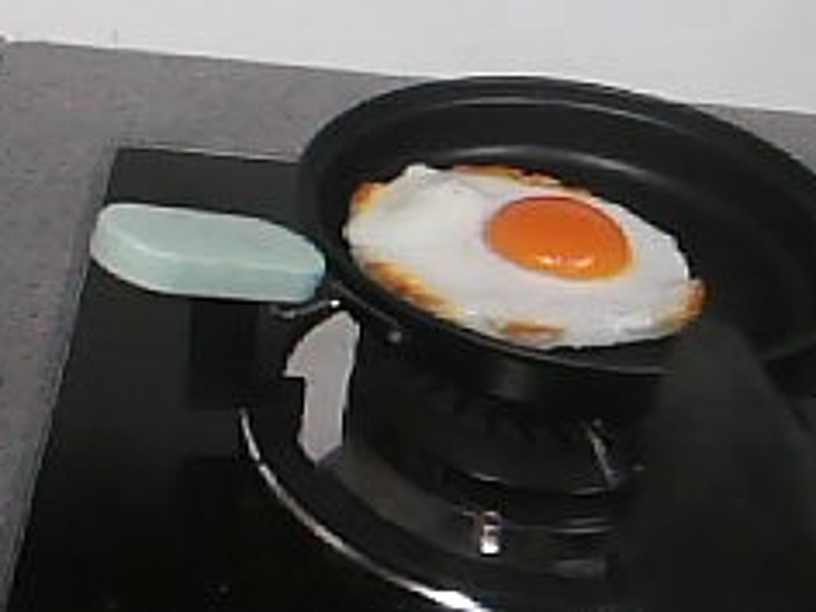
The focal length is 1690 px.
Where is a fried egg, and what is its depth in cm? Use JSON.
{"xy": [513, 254], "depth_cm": 49.3}
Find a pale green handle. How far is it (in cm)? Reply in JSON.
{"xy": [160, 247], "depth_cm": 40.1}
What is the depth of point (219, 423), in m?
0.529
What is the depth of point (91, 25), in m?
0.775
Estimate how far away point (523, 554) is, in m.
0.471
